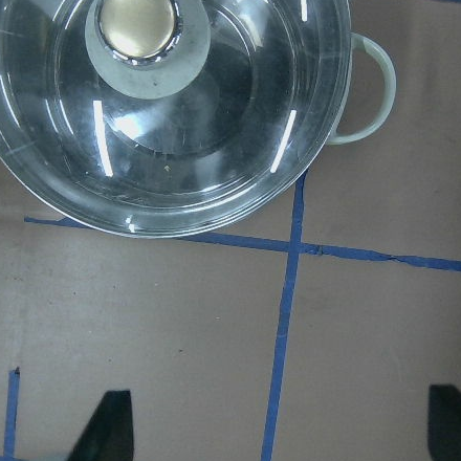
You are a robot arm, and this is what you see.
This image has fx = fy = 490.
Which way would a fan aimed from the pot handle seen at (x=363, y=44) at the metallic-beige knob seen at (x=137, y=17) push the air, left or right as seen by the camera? left
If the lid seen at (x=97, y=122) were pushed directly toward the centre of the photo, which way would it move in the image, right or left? right
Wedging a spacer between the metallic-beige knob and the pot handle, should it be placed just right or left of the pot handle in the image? left
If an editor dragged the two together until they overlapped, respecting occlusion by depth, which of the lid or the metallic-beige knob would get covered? the lid
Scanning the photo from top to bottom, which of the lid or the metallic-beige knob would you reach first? the metallic-beige knob
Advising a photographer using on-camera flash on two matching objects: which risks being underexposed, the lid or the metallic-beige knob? the lid
